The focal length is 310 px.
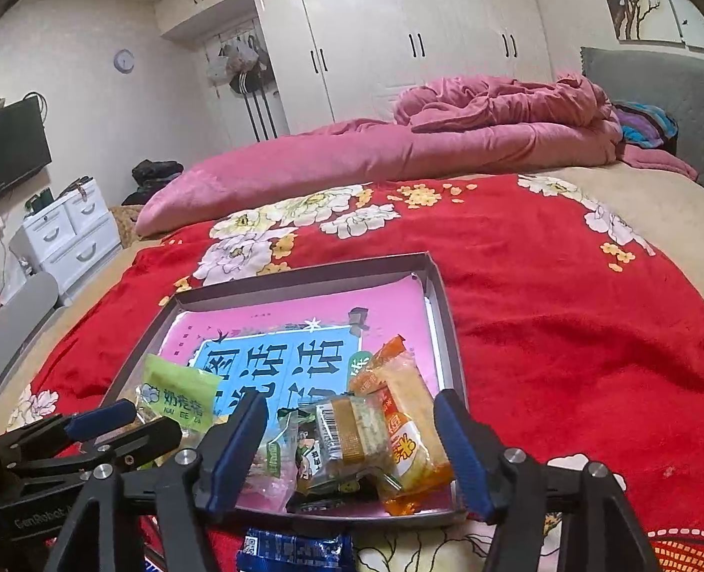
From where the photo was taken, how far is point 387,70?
6.709 ft

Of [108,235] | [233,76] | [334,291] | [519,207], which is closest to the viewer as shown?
[334,291]

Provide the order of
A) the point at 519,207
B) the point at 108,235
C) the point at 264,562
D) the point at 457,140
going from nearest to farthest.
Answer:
the point at 264,562, the point at 519,207, the point at 457,140, the point at 108,235

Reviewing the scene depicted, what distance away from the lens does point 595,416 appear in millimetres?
138

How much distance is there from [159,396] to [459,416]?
19.3 cm

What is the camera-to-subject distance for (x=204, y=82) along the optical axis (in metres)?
2.546

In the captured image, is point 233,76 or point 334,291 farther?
point 233,76

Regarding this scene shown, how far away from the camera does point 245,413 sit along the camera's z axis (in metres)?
0.090

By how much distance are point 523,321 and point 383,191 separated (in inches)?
13.67

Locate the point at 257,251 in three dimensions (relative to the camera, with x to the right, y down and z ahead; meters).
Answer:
(-0.131, -0.049, 0.412)

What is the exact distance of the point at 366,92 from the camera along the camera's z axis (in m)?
2.180

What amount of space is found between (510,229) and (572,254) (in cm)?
8.0

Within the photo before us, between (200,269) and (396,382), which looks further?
(200,269)

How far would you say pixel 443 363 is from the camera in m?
0.206

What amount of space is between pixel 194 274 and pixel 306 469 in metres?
0.359

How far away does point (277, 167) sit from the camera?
0.639 metres

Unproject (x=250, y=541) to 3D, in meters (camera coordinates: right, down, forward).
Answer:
(-0.053, 0.128, 0.109)

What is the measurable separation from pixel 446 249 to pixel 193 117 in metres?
3.226

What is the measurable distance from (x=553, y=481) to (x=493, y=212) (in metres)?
0.361

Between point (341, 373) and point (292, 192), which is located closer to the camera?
point (341, 373)

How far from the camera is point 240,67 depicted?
8.032ft

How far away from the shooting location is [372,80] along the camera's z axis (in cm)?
210.9

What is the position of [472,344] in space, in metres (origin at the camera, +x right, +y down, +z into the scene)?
(0.091, 0.043, 0.216)
